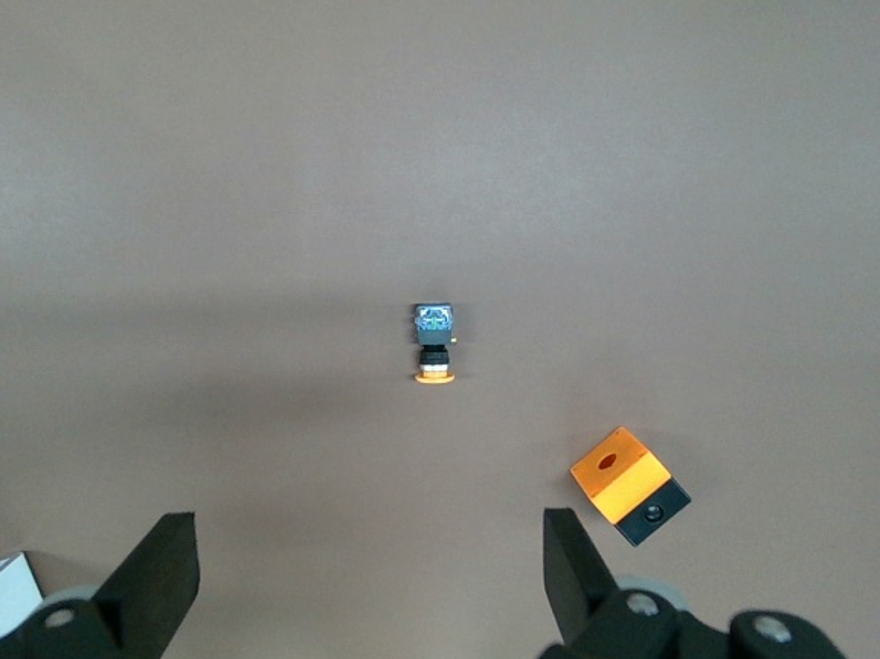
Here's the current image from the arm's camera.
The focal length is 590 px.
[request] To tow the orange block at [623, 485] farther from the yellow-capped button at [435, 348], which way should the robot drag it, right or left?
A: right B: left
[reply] A
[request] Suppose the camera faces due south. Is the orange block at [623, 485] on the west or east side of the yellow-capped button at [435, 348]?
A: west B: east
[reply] A
